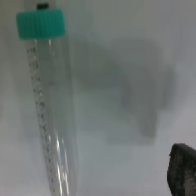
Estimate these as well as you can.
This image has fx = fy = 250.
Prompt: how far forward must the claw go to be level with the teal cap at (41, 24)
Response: About 21 millimetres.

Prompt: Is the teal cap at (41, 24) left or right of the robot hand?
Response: For the teal cap at (41, 24), it's left.

